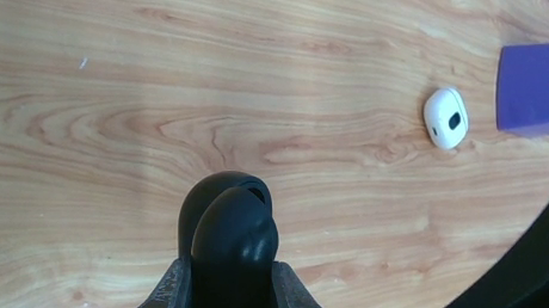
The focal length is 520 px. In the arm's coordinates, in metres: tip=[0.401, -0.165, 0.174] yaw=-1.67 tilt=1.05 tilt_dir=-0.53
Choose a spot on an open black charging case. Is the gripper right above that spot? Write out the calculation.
Open black charging case: pixel (229, 221)
Spot straight below the gripper: (55, 244)
Gap right in the image ≈ -0.012 m, after correcting for the viewing angle (in raw pixels, the point is right of the landing spot)
Gap up in the image ≈ 0.015 m
Image right, in the arm's axes = (cos(yaw), sin(yaw)) = (cos(-1.67), sin(-1.67)) = (-0.099, -0.995)
Image up, in the arm's axes = (-sin(yaw), cos(yaw)) = (0.995, -0.099)
Move = gap right × image right + gap up × image up = -0.012 × (-0.099, -0.995) + 0.015 × (0.995, -0.099) = (0.016, 0.010) m
Goal = tip + move = (0.401, -0.165) + (0.016, 0.010) = (0.417, -0.155) m
Length of the move = √(0.016² + 0.010²) = 0.019 m
Lined up (within 0.02 m)? 0.019 < 0.02, so yes
